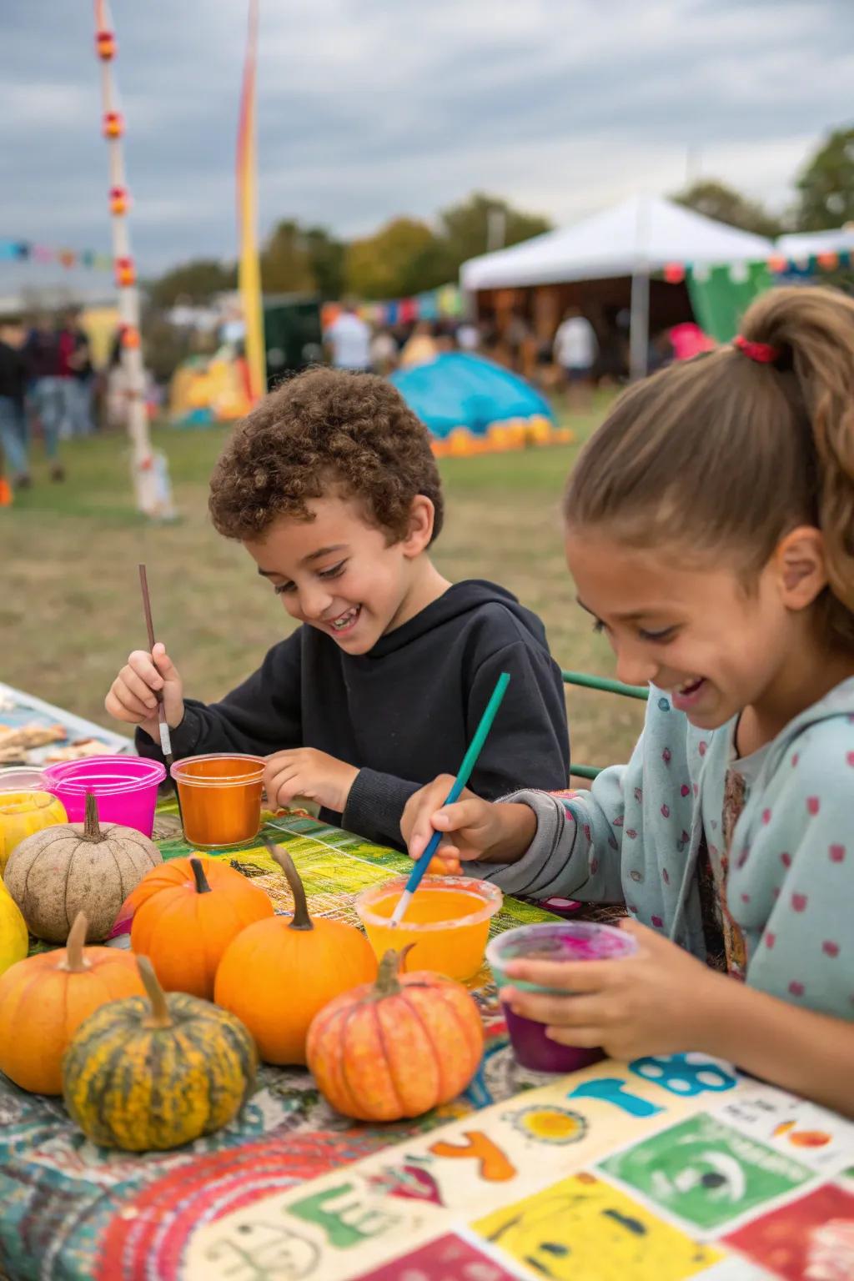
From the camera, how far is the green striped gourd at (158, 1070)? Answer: 100.6 cm
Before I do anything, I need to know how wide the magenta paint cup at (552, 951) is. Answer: 8.9 cm
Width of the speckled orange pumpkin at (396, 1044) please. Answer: 9.6 cm
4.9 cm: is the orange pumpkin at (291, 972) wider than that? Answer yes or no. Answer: yes
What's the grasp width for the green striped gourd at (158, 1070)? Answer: 10.6 cm
